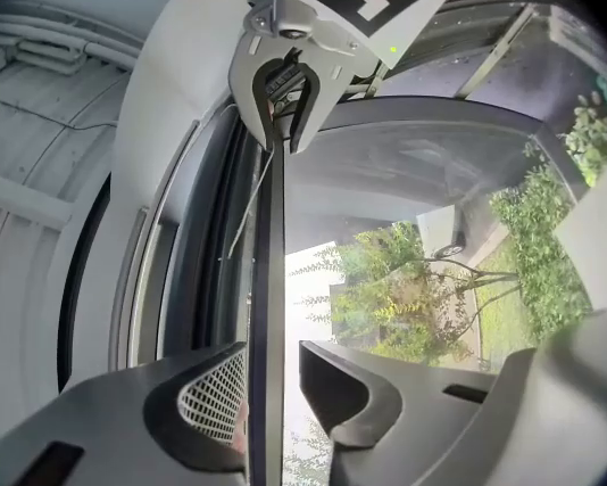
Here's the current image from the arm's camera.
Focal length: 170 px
Q1. Camera-to-point at (238, 220) range?
A1. 18.6 centimetres.

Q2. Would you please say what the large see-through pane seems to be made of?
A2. Most likely glass

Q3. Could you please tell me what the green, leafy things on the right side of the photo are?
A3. They are plants, such as bushes or small trees.

Q4. Given 40 centimetres, is the bar at (268, 240) nearer the camera than that?
A4. Yes.

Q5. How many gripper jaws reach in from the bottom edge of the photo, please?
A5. Two gripper jaws reach in from the bottom edge.

